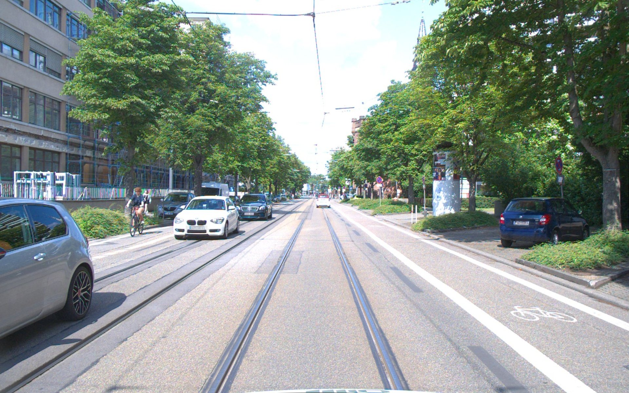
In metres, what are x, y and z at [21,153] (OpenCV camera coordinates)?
(-22.17, -2.80, 39.38)

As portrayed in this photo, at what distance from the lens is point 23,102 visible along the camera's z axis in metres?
39.4

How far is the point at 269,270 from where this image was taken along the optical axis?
34.4 feet

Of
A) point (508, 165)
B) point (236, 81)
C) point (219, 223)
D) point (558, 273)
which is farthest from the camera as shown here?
point (236, 81)

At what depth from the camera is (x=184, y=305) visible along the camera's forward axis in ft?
23.7

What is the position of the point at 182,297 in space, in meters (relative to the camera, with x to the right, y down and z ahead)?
(-2.02, 1.47, 7.79)

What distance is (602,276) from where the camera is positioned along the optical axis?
10020 mm

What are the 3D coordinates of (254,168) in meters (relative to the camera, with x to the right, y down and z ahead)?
(-8.02, -2.91, 64.91)

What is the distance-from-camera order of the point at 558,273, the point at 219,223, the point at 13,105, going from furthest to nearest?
the point at 13,105 > the point at 219,223 > the point at 558,273

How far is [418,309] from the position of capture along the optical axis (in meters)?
7.20

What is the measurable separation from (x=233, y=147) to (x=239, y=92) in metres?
13.0

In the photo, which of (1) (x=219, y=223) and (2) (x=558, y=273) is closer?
(2) (x=558, y=273)

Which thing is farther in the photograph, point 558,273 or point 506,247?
point 506,247

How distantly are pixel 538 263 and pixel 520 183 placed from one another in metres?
22.7

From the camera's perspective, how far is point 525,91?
1819cm

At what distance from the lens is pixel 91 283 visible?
6.62 metres

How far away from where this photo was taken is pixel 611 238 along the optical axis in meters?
13.9

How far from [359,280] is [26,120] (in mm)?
38444

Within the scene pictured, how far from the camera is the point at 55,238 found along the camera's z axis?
19.2 ft

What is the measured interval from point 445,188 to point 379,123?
15889 mm

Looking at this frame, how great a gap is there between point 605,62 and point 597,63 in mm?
2059

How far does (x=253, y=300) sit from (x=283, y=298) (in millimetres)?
465

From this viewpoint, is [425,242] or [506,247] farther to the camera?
[425,242]
